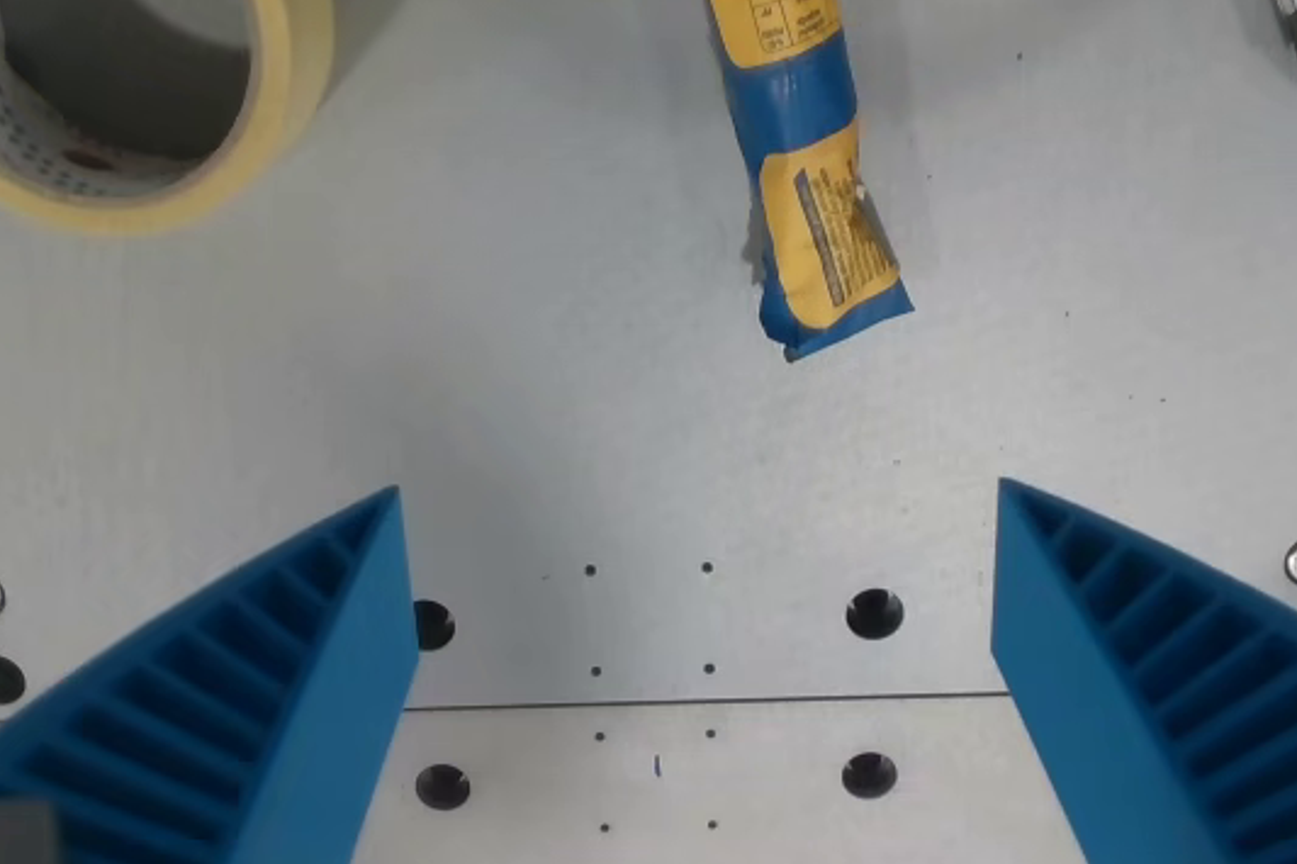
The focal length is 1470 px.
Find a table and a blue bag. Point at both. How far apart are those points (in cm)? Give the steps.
Table: pixel (534, 393), depth ≈ 42.9 cm
Blue bag: pixel (809, 149), depth ≈ 36.7 cm
Offset across the image ≈ 9.5 cm
Depth offset = 42.9 − 36.7 = 6.2 cm
Straight-line distance = √(offset across the image² + depth offset²) = √(9.5² + 6.2²) = 11.3 cm
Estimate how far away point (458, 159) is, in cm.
40.2
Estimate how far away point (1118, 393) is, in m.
0.430
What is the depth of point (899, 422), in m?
0.434
